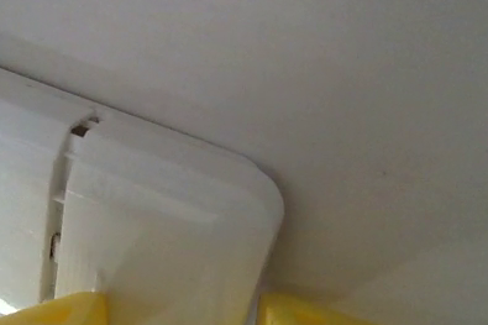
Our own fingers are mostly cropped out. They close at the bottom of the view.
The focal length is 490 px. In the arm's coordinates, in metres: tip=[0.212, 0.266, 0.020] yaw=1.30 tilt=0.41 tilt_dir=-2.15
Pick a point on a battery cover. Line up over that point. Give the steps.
Battery cover: pixel (155, 240)
Going straight down, the gripper lands at: (182, 314)
Gap right in the picture ≈ -0.002 m
Gap up in the picture ≈ 0.020 m
Picture right, in the arm's axes = (cos(yaw), sin(yaw)) = (cos(1.30), sin(1.30)) = (0.267, 0.964)
Picture up, in the arm's axes = (-sin(yaw), cos(yaw)) = (-0.964, 0.267)
Move = gap right · picture right + gap up · picture up = -0.002 · (0.267, 0.964) + 0.020 · (-0.964, 0.267) = (-0.020, 0.003) m
New position = tip + move = (0.212, 0.266) + (-0.020, 0.003) = (0.192, 0.269) m
Distance to move = √((-0.020)² + 0.003²) = 0.02022 m
Already lined up (within 0.02 m)? 0.02022 ≥ 0.02, so no
